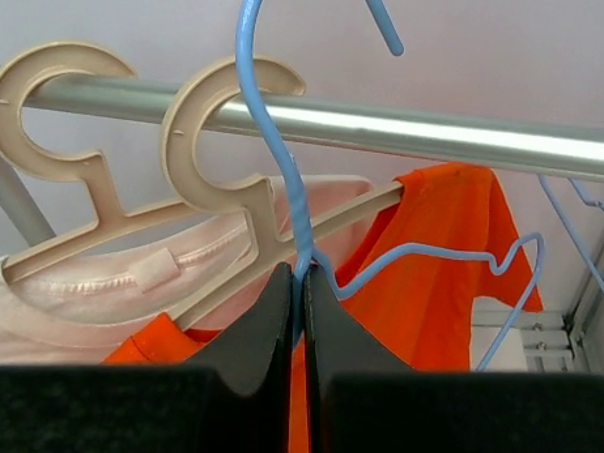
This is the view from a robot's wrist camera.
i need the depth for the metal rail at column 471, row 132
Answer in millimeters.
194 millimeters
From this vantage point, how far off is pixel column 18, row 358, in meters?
0.335 meters
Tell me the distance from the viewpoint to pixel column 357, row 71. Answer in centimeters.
47.9 centimeters
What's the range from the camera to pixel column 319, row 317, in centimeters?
10.0 centimeters
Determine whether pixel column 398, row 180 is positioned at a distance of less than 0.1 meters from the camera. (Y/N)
N
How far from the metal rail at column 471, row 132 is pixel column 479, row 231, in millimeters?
222 millimeters
